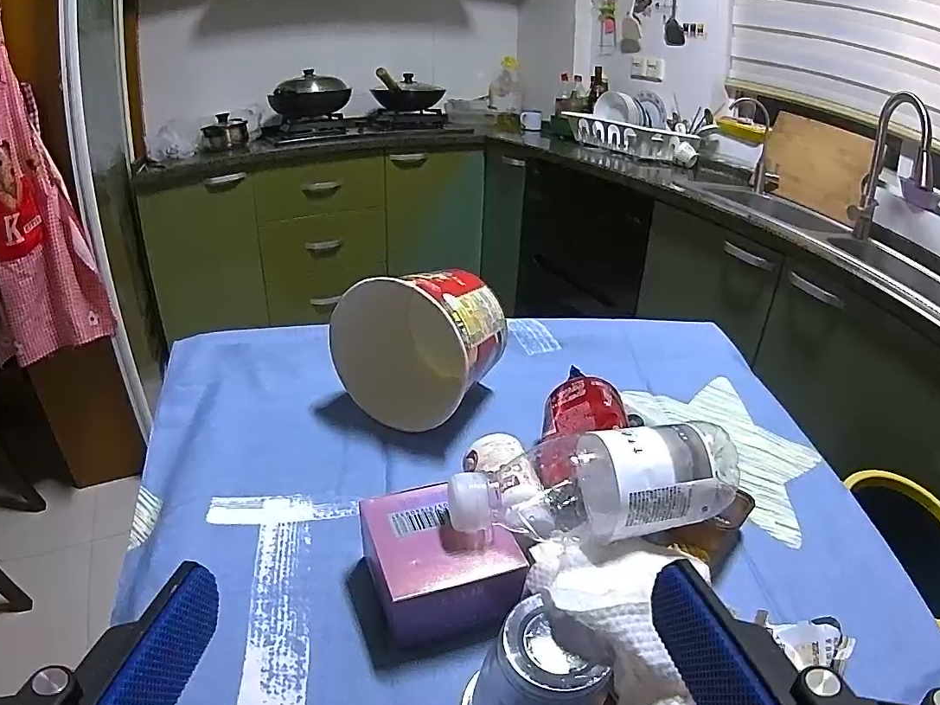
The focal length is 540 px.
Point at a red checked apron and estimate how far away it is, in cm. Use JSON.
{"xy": [40, 272], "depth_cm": 96.0}
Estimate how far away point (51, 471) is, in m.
1.49
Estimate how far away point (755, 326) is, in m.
1.00
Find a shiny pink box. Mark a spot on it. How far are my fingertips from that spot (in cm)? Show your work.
Where the fingertips would meet: pixel (425, 565), depth ≈ 13.1 cm
Shiny pink box: pixel (443, 580), depth ≈ 27.2 cm
Ahead = object depth - fingertip depth = 27.2 - 13.1 = 14.1 cm
Right of the fingertips ≈ 0.9 cm
Down from the fingertips ≈ 4.6 cm
Total distance = sqrt(ahead^2 + right^2 + down^2) = sqrt(14.1^2 + 0.9^2 + 4.6^2) = 14.9 cm
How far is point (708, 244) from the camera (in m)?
1.06
